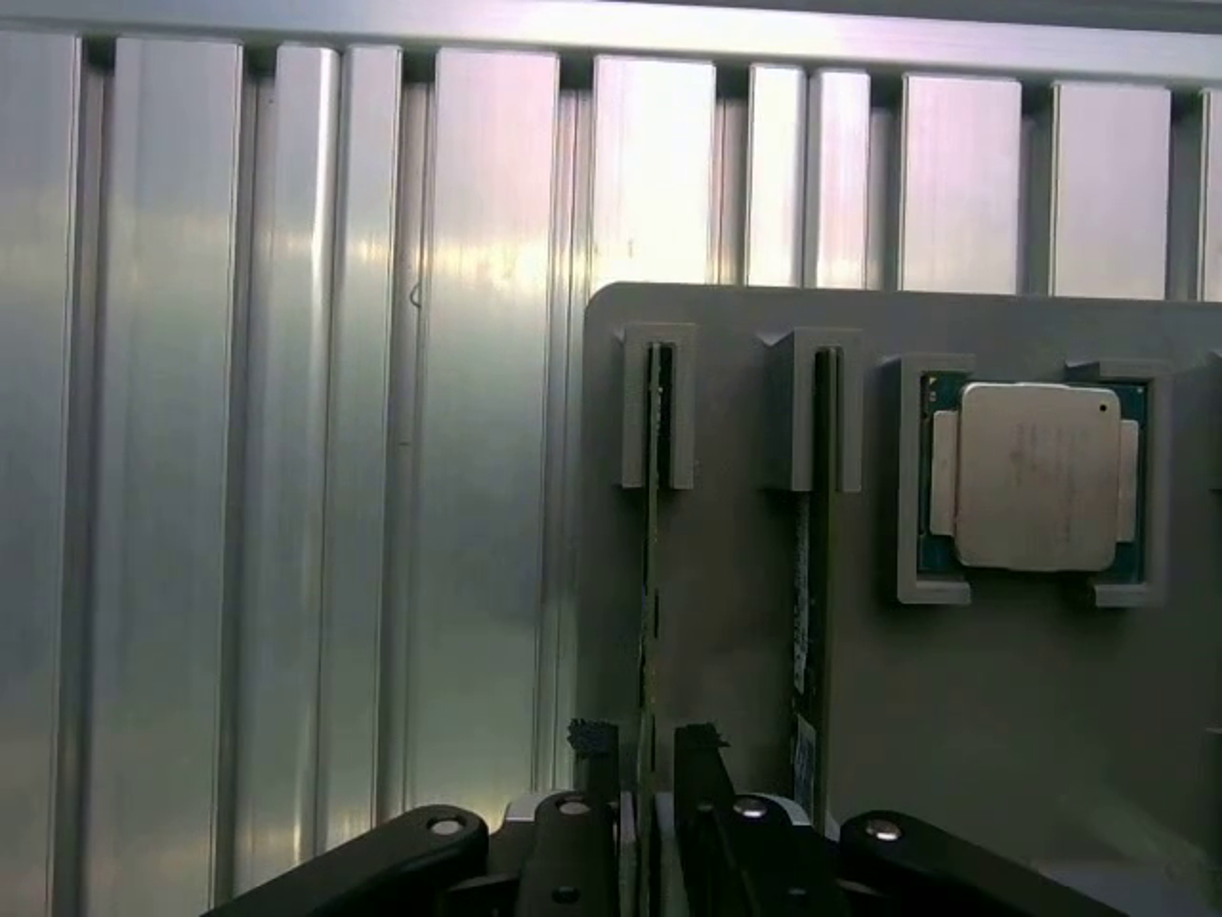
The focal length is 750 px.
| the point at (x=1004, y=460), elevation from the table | 0.022 metres |
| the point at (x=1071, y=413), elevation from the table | 0.022 metres |
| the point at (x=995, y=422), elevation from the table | 0.022 metres |
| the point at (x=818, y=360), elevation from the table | 0.030 metres |
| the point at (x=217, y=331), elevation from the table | 0.000 metres |
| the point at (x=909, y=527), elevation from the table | 0.018 metres |
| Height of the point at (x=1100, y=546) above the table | 0.021 metres |
